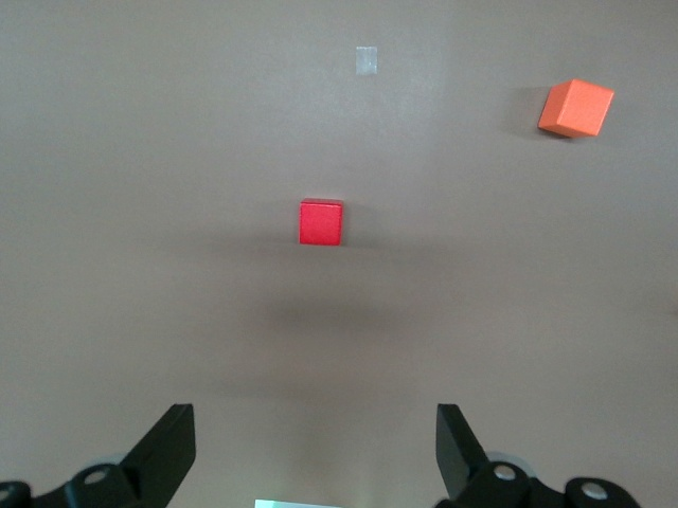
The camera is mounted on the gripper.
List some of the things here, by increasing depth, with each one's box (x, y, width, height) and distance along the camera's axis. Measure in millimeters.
1. orange cube: [538, 79, 76, 59], 443 mm
2. red cube: [299, 198, 44, 48], 474 mm

